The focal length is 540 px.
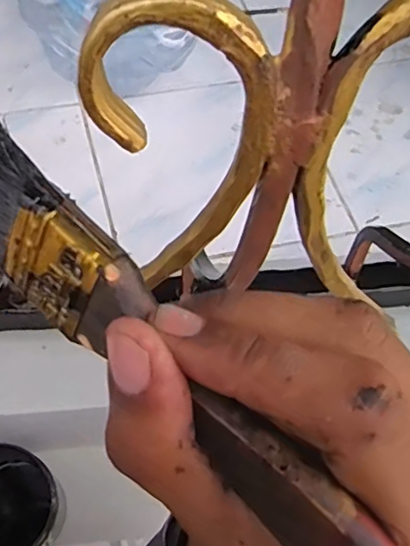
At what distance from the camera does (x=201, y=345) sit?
113 millimetres

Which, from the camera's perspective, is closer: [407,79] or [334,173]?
[334,173]

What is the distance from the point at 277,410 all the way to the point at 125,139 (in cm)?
9.5

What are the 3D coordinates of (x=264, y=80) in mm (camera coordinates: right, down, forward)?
(15, -50, 154)

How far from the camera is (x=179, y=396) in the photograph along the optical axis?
11.2cm

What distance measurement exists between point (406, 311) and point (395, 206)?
0.261m

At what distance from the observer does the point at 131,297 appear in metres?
0.123

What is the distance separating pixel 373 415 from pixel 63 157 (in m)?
0.709

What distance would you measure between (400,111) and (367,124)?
0.179 ft

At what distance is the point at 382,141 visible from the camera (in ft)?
2.667

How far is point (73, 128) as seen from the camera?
0.784m

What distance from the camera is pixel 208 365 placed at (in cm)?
11.2

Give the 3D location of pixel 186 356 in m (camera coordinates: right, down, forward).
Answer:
(-0.004, 0.018, 0.112)

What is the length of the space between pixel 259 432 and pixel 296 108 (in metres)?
0.093

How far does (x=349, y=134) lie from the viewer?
2.677ft

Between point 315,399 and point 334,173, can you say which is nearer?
point 315,399

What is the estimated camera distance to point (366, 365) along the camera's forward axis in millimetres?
108

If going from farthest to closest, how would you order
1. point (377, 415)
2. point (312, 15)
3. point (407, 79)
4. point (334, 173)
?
1. point (407, 79)
2. point (334, 173)
3. point (312, 15)
4. point (377, 415)

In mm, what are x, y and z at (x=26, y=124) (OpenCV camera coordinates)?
(-247, -201, 761)

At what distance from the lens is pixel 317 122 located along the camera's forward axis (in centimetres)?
16.6

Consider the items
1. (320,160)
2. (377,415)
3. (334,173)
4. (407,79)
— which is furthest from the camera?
(407,79)

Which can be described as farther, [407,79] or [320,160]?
[407,79]

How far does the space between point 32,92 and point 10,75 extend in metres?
0.043
